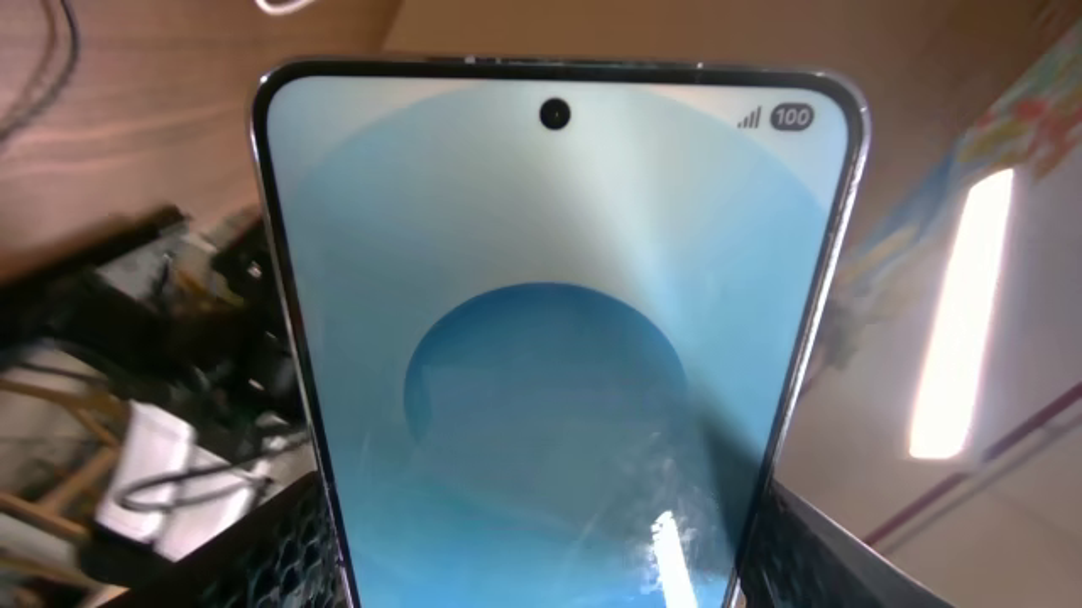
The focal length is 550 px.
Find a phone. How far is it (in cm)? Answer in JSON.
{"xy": [558, 225], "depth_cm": 7.0}
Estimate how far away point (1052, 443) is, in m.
1.875
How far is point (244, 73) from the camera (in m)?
0.524
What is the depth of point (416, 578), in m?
0.095
